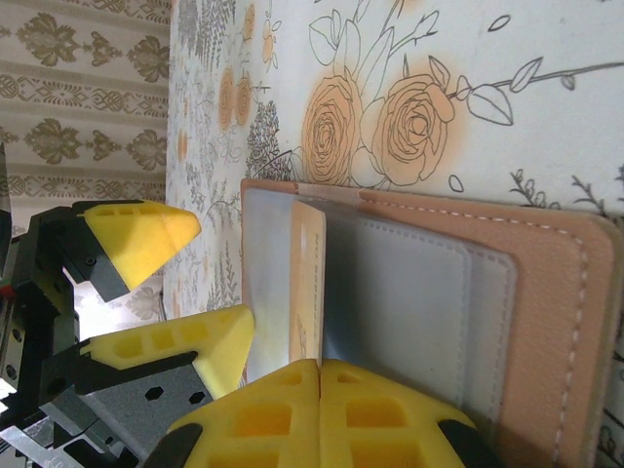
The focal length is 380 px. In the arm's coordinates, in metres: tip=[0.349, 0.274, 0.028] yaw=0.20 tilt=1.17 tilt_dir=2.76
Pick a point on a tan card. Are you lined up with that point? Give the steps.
Tan card: at (306, 228)
Going straight down, the gripper lands at: (366, 371)
Error right in the image ≈ -0.012 m
Error up in the image ≈ 0.038 m
Image right, in the arm's axes = (cos(yaw), sin(yaw)) = (cos(0.20), sin(0.20)) = (0.980, 0.199)
Image up, in the arm's axes = (-sin(yaw), cos(yaw)) = (-0.199, 0.980)
Move = error right · image right + error up · image up = -0.012 · (0.980, 0.199) + 0.038 · (-0.199, 0.980) = (-0.019, 0.035) m
Target = tip + move = (0.349, 0.274) + (-0.019, 0.035) = (0.330, 0.309) m
Distance to move = √((-0.019)² + 0.035²) = 0.040 m
Lined up (within 0.02 m)? 0.040 ≥ 0.02, so no
